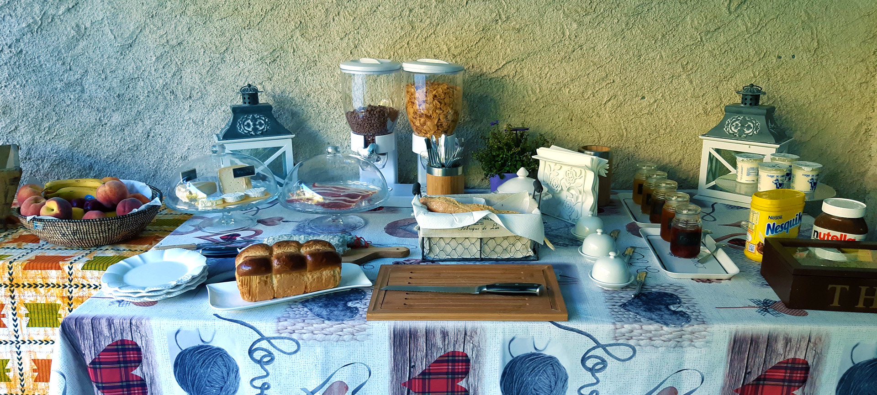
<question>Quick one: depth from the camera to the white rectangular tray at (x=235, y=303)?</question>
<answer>That's 1.50 metres.</answer>
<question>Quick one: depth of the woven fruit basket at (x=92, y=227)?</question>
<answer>That's 1.82 metres.</answer>
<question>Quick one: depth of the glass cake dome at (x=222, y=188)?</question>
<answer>That's 1.92 metres.</answer>
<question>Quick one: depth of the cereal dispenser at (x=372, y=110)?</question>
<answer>That's 2.12 metres.</answer>
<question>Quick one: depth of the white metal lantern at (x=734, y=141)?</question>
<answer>That's 2.07 metres.</answer>
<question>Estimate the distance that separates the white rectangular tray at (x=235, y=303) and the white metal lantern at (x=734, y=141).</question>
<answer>Roughly 1.36 metres.</answer>
